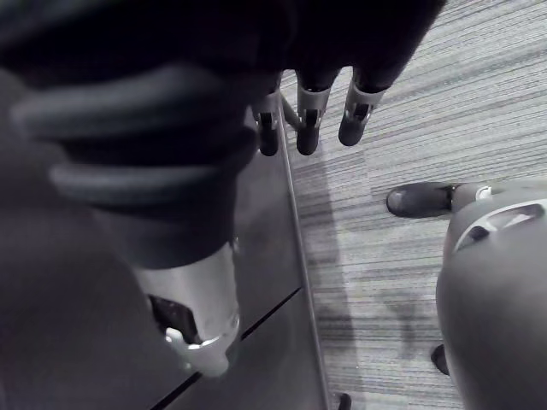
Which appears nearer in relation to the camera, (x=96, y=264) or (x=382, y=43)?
(x=382, y=43)

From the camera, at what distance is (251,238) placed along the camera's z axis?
24.5 centimetres

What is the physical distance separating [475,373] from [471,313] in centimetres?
2.7

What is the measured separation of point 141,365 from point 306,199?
0.567 meters

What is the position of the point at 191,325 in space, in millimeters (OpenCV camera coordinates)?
(-21, 30, 71)

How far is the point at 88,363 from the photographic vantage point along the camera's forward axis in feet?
0.334

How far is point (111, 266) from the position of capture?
0.118 metres

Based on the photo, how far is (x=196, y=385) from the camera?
0.151 m

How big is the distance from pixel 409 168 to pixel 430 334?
35.0 cm

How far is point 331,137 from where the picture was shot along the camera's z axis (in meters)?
0.630

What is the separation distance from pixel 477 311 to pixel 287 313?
19.7cm

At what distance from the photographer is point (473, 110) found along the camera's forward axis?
1.665ft

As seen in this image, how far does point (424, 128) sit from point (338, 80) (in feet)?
0.739

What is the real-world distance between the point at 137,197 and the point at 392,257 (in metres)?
0.608

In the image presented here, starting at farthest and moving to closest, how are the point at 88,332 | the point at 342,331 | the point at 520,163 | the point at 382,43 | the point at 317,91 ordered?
the point at 342,331 > the point at 520,163 > the point at 317,91 > the point at 88,332 > the point at 382,43

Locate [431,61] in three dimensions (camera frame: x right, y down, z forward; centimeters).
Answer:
(34.2, -31.8, 53.8)

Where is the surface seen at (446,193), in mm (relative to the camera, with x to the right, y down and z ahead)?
(344, -40, 496)

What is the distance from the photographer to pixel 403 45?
73 mm

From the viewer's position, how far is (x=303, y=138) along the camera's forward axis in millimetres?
185

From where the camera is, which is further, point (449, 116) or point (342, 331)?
point (342, 331)

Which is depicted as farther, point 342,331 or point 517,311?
point 342,331

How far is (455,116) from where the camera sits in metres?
0.520

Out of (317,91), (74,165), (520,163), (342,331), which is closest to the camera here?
(74,165)
